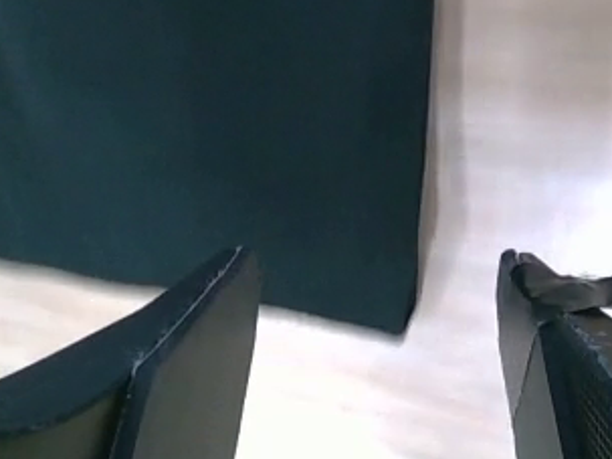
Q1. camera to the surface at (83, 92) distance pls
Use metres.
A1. About 0.242 metres

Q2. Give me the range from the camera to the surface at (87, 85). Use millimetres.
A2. About 240 millimetres

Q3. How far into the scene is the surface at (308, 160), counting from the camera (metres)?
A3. About 0.217 metres

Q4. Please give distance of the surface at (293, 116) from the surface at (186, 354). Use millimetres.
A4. About 122 millimetres

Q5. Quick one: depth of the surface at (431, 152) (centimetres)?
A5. About 20.8 centimetres

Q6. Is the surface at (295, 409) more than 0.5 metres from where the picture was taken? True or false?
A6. False

